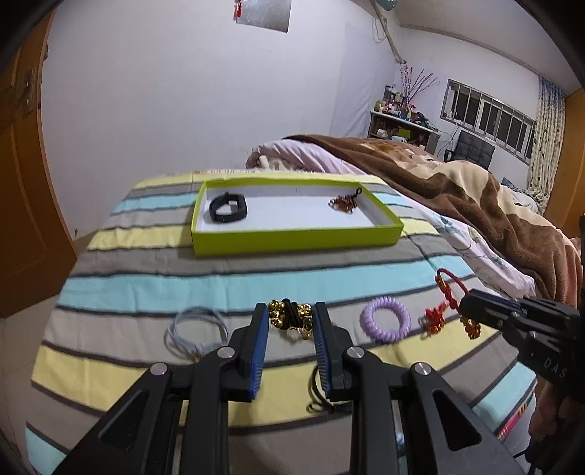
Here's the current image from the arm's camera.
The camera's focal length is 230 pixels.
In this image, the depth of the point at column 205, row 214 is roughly 12 in.
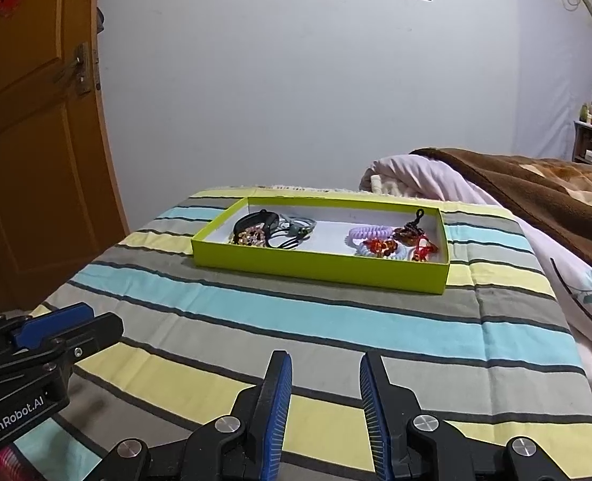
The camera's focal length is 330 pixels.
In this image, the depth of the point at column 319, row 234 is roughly 17 in.
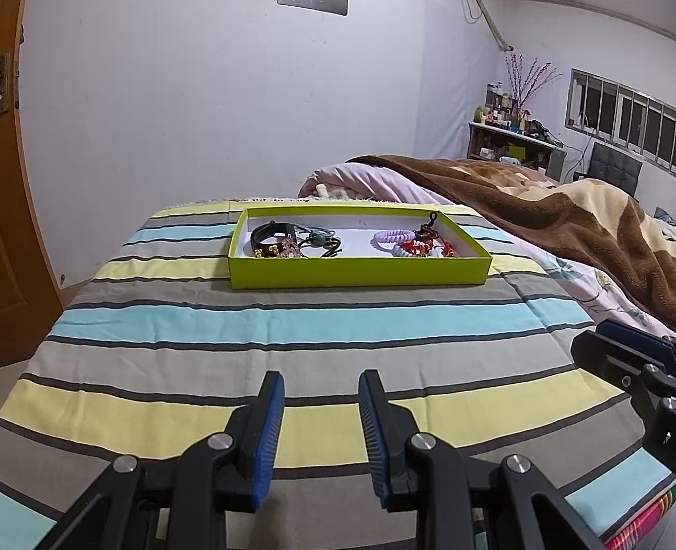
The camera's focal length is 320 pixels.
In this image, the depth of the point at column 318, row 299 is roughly 12 in.
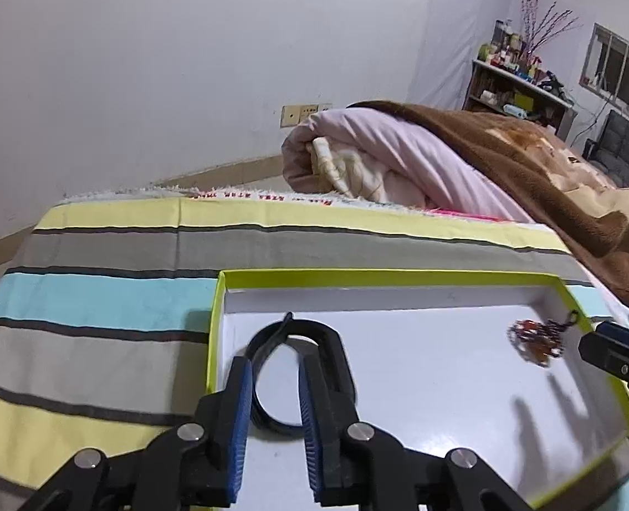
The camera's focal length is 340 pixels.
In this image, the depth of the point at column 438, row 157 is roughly 20 in.
